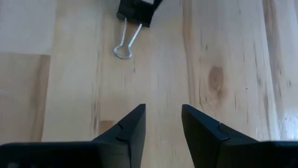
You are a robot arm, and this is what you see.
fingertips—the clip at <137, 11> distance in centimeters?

9.4 cm

